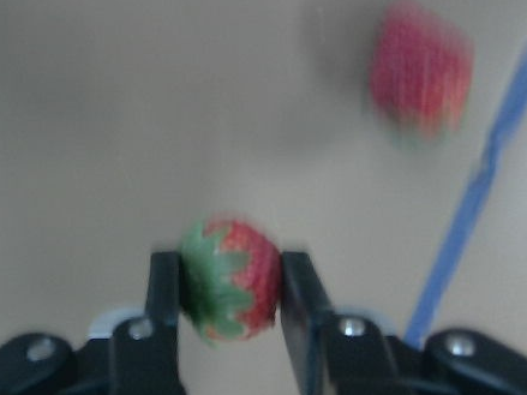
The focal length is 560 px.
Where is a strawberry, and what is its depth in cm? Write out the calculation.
Pixel: (231, 264)
Edges: (229, 220), (233, 339)
Apparent size = √((233 - 229)² + (339 - 220)²) = 119 px
Real size ≈ 3.1 cm
Depth = focal length × real size / apparent size = 560 × 3.1 / 119 = 14.6 cm
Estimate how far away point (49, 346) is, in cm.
10.7
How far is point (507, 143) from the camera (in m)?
0.204
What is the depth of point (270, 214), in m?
0.219
